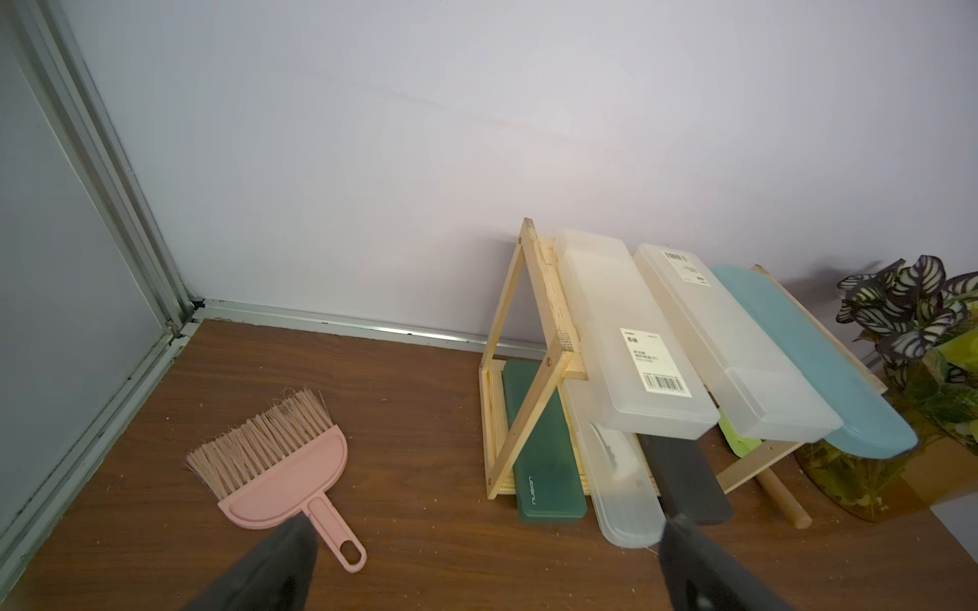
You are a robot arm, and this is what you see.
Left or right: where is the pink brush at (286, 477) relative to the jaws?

Left.

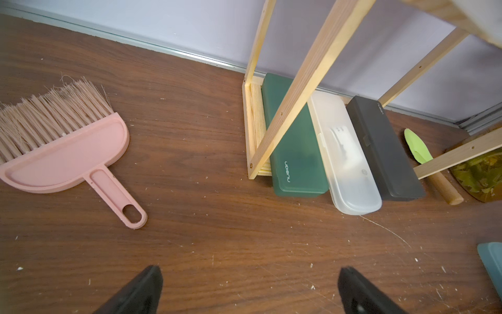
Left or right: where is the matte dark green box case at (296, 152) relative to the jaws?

Right.

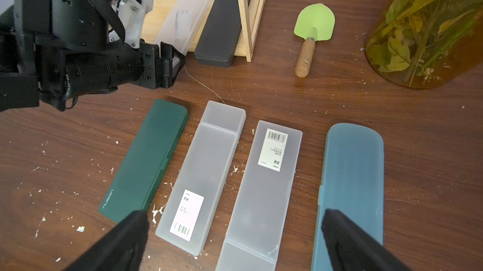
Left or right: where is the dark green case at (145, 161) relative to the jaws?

Left.

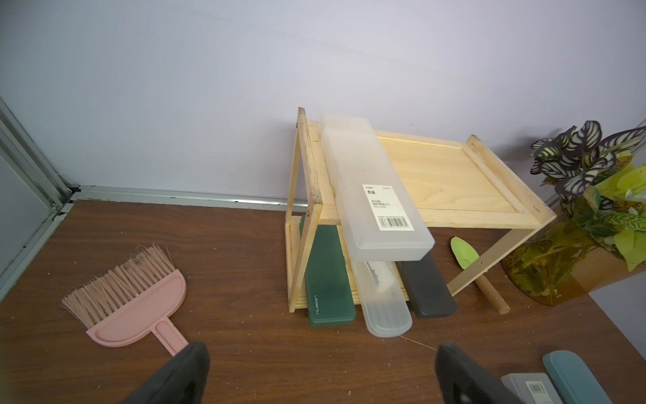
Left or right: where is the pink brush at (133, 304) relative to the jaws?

Left.

